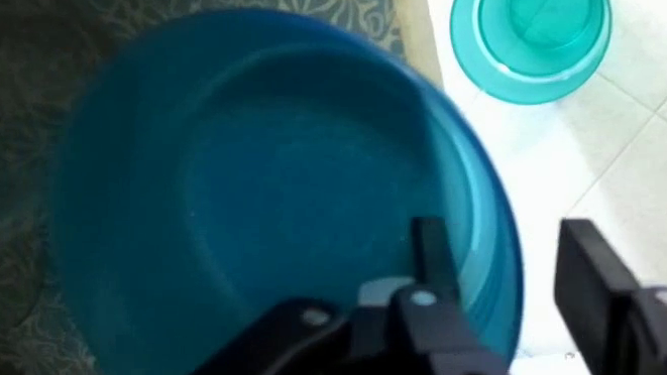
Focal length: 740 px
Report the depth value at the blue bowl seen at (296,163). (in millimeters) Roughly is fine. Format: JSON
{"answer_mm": 194}

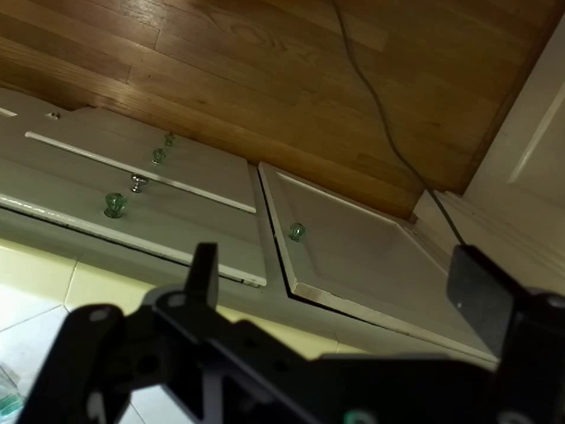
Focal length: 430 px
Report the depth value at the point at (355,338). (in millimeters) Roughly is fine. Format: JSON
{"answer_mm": 545}

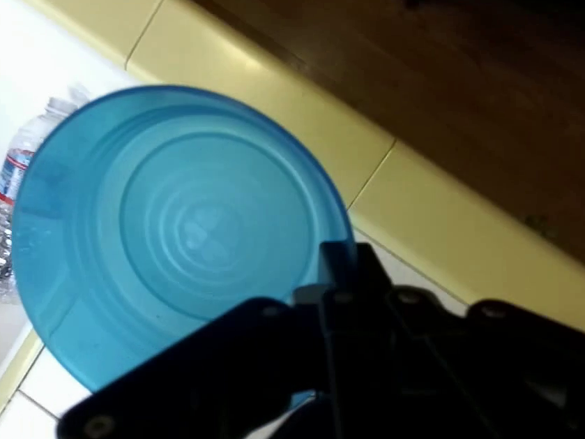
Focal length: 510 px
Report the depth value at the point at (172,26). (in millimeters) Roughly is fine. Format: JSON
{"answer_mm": 290}

